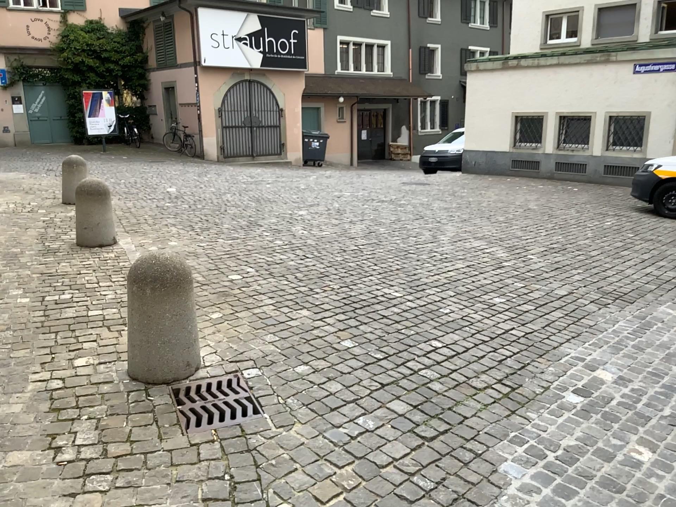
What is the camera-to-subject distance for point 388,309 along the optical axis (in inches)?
175

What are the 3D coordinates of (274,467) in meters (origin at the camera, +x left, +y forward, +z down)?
(0.24, 2.39, 0.90)

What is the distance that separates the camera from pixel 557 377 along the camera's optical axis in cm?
348

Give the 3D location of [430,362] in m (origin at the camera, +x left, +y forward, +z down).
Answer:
(-0.61, 3.54, 0.67)

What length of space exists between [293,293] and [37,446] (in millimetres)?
2423

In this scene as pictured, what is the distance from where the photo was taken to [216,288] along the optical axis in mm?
4641

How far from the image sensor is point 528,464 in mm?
2557

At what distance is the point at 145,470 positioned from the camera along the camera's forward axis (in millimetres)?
2330

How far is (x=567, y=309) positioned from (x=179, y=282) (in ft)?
10.9

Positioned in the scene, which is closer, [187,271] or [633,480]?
[633,480]

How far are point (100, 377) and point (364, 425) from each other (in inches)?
58.7

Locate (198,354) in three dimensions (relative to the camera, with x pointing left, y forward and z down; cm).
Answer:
(78, 328, 58)

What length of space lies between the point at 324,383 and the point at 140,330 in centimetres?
104

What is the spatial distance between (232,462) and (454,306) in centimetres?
265

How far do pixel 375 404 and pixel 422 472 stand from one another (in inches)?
23.0

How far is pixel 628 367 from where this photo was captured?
3744 mm

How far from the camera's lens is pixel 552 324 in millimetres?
4375

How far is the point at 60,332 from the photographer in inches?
147

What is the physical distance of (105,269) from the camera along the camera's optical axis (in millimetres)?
4996
